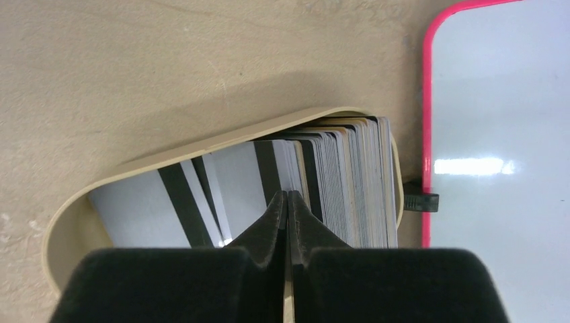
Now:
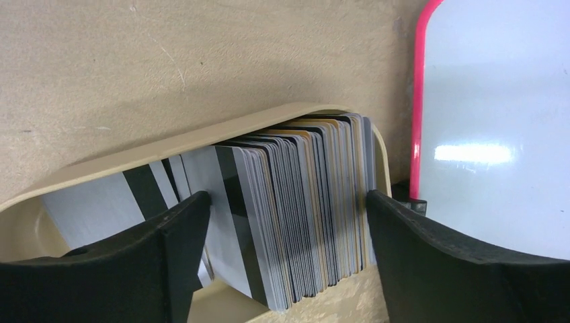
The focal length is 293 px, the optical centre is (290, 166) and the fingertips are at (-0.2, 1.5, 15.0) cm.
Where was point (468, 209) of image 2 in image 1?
[476, 203]
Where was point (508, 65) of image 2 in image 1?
[506, 74]
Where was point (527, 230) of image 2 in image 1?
[531, 221]
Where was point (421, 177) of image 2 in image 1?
[432, 174]
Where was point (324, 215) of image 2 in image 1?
[358, 204]
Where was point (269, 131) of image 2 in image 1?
[304, 128]
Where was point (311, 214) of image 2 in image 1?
[347, 203]
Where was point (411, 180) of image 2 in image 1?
[423, 177]
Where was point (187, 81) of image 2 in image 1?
[229, 89]
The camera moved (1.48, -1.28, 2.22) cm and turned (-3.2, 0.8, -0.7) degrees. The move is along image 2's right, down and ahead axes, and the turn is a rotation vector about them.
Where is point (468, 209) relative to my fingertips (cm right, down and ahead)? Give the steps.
Same point in image 1: (476, 203)
Lens distortion: small
Corrected for the turn = (476, 203) rotated by (3.2, -0.8, 0.7) degrees = (469, 188)
Parallax in y = 188 - 209 = -21 px
Pixels from centre = 188 - 166 = 22 px
Depth = (focal length · move down - pixels from centre · move ahead) / parallax = (293 · (-1.28) - 22 · 2.22) / (-21) = (-375.04 - 48.84) / (-21) = -423.88 / (-21) = 20.2 cm
Right of the camera = (x - centre x) · depth / focal length = (468 - 290) · 20.2 / 293 = 12.3 cm
Down from the camera = (y - centre y) · depth / focal length = (209 - 166) · 20.2 / 293 = 3.0 cm
Offset = (right, down, depth) - fingertips = (12.3, 3.0, 20.2) - (-0.2, 1.5, 15.0) = (12.5, 1.5, 5.2) cm
Between the fingers? no
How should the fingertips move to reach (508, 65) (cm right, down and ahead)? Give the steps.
Same point in image 1: (506, 74)
Lens distortion: small
Corrected for the turn = (506, 74) rotated by (3.2, -0.8, 0.7) degrees = (505, 59)
Parallax in y = 59 - 65 = -6 px, too small to triangulate
Depth by eye ≈ 16.8 cm
Right of the camera ≈ 12.7 cm
Down from the camera ≈ -5.9 cm
Offset = (right, down, depth) - fingertips = (12.7, -5.9, 16.8) - (-0.2, 1.5, 15.0) = (12.9, -7.4, 1.8) cm
Between the fingers? no
